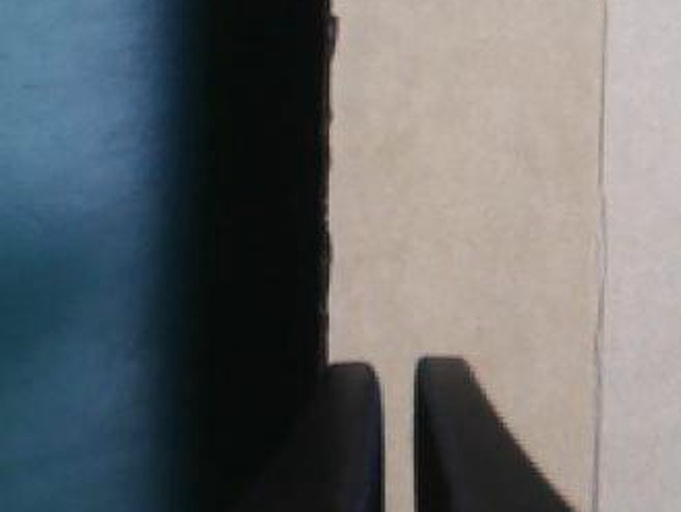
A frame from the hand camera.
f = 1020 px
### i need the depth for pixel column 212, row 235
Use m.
0.194 m

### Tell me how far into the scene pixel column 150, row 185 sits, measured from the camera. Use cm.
18.8 cm

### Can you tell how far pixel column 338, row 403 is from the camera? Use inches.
4.1 in

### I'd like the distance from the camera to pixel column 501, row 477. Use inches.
3.5 in

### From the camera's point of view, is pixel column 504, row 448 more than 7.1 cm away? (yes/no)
yes

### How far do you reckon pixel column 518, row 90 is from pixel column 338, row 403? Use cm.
13.4 cm

